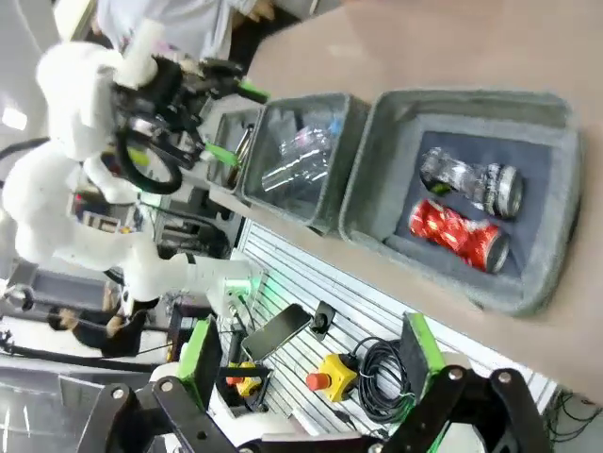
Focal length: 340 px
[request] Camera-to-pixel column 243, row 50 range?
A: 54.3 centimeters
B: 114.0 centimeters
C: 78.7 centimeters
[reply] B: 114.0 centimeters
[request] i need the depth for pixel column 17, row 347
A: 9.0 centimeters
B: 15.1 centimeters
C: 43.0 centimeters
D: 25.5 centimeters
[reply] C: 43.0 centimeters
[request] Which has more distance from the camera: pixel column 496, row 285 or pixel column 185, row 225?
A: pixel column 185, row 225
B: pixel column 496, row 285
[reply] A: pixel column 185, row 225
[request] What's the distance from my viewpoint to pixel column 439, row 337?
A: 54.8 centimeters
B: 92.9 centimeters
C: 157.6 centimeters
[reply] A: 54.8 centimeters
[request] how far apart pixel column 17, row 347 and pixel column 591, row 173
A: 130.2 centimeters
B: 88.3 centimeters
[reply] B: 88.3 centimeters
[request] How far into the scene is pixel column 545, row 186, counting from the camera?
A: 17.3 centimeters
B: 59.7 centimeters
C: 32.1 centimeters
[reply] C: 32.1 centimeters
